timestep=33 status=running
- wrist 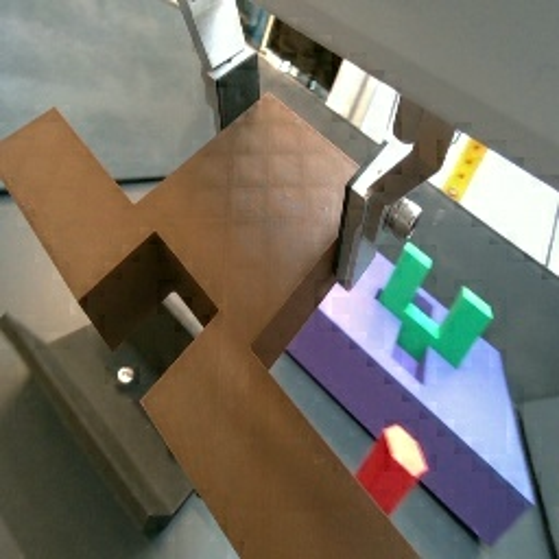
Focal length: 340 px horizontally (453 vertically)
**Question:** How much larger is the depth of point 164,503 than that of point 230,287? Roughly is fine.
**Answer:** 78 millimeters.

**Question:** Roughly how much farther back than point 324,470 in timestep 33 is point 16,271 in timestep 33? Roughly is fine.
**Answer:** 170 millimeters.

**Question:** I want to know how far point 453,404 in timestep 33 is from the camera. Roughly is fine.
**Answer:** 312 millimeters.

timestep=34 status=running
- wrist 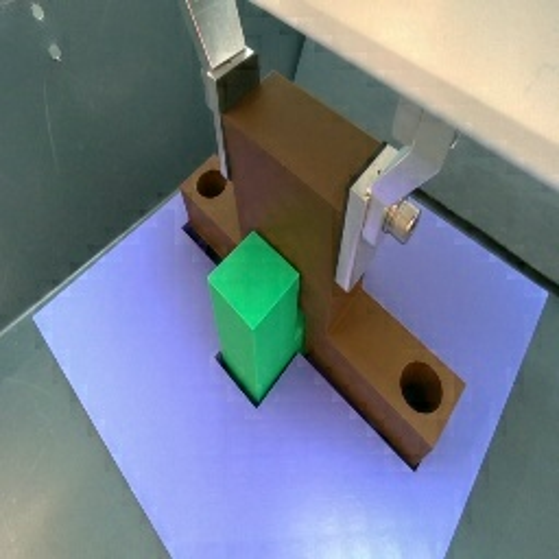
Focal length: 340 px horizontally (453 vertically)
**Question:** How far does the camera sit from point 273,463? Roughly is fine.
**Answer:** 167 millimeters.

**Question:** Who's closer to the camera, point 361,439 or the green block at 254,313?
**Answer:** The green block at 254,313.

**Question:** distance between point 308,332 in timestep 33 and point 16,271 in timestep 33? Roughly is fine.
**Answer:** 246 millimeters.

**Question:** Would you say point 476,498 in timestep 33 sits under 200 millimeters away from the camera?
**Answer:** No.

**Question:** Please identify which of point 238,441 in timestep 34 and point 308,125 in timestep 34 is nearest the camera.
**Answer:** Point 308,125 in timestep 34.

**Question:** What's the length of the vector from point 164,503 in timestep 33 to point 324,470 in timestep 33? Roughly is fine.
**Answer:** 138 millimeters.

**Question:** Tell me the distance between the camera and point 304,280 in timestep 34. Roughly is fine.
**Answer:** 158 millimeters.

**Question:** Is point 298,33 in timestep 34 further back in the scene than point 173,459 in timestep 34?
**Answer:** Yes.

